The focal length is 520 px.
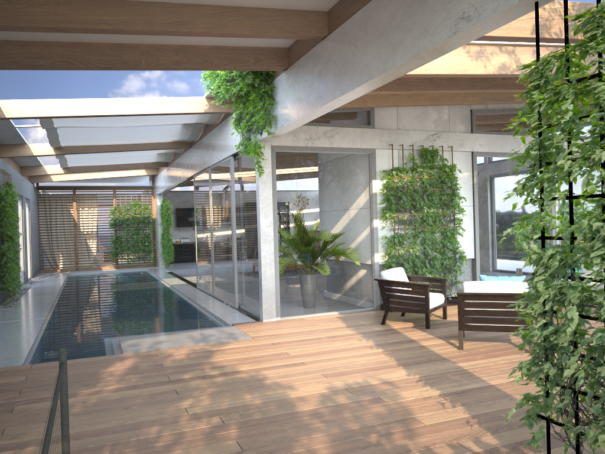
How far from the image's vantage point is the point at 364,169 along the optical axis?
8.58 m

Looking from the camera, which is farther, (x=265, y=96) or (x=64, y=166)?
(x=64, y=166)

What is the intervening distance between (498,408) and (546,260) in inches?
61.6

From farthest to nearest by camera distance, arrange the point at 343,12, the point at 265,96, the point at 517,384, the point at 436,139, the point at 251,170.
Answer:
the point at 436,139
the point at 251,170
the point at 265,96
the point at 343,12
the point at 517,384

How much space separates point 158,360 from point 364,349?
230 cm

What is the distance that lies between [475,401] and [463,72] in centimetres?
410

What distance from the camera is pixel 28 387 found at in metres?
4.89

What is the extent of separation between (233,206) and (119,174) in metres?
10.7

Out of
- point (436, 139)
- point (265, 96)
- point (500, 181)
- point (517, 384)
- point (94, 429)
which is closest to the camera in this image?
point (517, 384)

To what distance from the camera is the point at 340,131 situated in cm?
836

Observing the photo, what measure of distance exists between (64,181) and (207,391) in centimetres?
1684

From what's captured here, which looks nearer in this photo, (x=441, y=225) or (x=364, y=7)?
(x=364, y=7)

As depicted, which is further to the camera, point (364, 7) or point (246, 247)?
point (246, 247)

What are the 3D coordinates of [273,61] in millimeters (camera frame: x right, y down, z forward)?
(-357, -2058, 6529)

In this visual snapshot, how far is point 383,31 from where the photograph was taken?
4458 mm

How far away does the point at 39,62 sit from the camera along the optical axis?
554cm

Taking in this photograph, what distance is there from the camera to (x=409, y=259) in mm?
8658

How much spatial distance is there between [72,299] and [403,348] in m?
8.59

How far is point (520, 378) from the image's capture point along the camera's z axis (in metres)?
3.31

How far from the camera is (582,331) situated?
2.83 meters

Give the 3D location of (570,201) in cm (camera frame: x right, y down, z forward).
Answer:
(148, -14, 289)

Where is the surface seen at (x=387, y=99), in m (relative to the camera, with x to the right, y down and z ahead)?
(1.31, -1.98, 8.11)

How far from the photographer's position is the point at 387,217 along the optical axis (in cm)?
846
